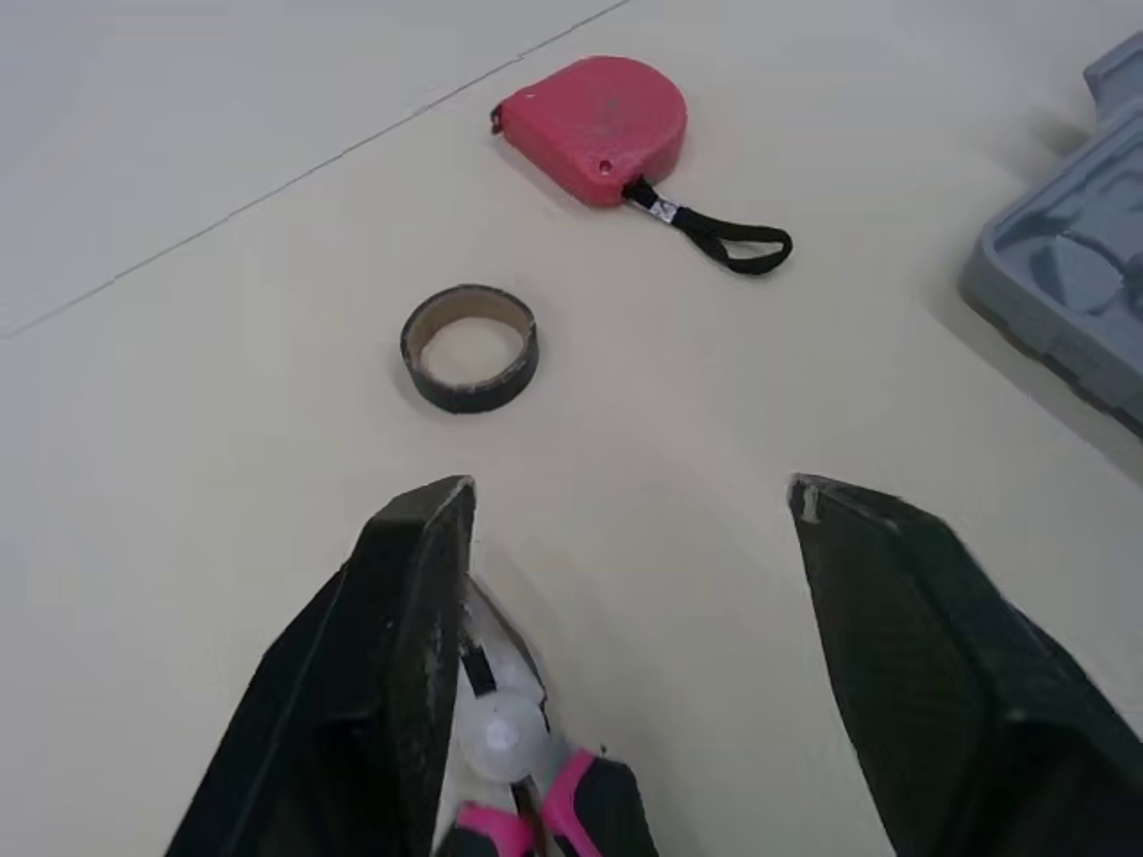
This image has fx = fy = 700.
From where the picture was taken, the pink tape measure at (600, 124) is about 25.2 cm away.
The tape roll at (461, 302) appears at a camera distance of 23.5 cm.
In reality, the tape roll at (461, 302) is 4.3 cm wide.
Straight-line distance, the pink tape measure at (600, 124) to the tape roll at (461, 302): 8.5 cm.
